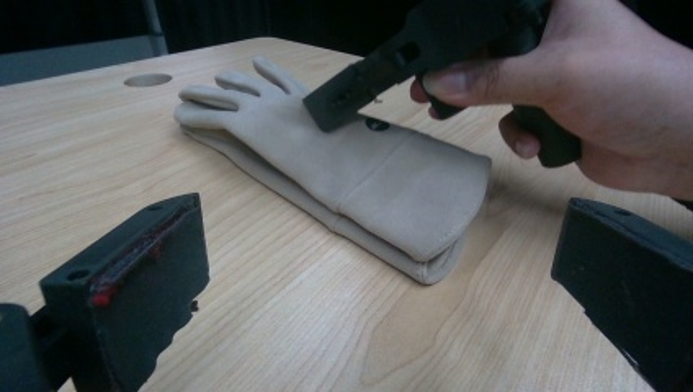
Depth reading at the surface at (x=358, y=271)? Around 17.5cm.
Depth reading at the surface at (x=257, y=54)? Around 50.3cm.
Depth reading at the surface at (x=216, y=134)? Around 26.9cm.
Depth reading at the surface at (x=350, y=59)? Around 49.5cm.
